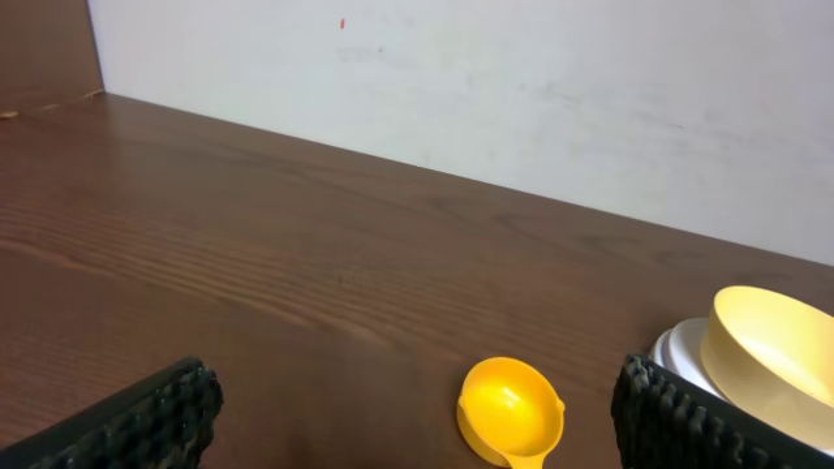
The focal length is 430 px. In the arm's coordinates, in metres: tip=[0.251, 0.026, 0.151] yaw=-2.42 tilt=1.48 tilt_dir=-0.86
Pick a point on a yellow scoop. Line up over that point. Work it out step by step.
Yellow scoop: pixel (511, 408)
Where the gripper would land: below the picture
Gap right in the picture ≈ 0.093 m
Gap up in the picture ≈ 0.116 m
Picture right, in the arm's axes = (cos(yaw), sin(yaw)) = (cos(-2.42), sin(-2.42)) = (-0.751, -0.661)
Picture up, in the arm's axes = (-sin(yaw), cos(yaw)) = (0.661, -0.751)
Move = gap right × picture right + gap up × picture up = 0.093 × (-0.751, -0.661) + 0.116 × (0.661, -0.751) = (0.007, -0.149) m
New position = tip + move = (0.251, 0.026) + (0.007, -0.149) = (0.258, -0.123) m
Length of the move = √(0.007² + (-0.149)²) = 0.149 m
Lined up before the move (within 0.02 m)? 0.149 ≥ 0.02, so no
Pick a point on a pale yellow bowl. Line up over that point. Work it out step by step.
Pale yellow bowl: pixel (769, 338)
Where the gripper would land: below the picture
Gap right in the picture ≈ 0.302 m
Gap up in the picture ≈ 0.179 m
Picture right, in the arm's axes = (cos(yaw), sin(yaw)) = (cos(-2.42), sin(-2.42)) = (-0.751, -0.661)
Picture up, in the arm's axes = (-sin(yaw), cos(yaw)) = (0.661, -0.751)
Move = gap right × picture right + gap up × picture up = 0.302 × (-0.751, -0.661) + 0.179 × (0.661, -0.751) = (-0.108, -0.334) m
New position = tip + move = (0.251, 0.026) + (-0.108, -0.334) = (0.143, -0.308) m
Length of the move = √((-0.108)² + (-0.334)²) = 0.351 m
Lined up before the move (within 0.02 m)? 0.351 ≥ 0.02, so no
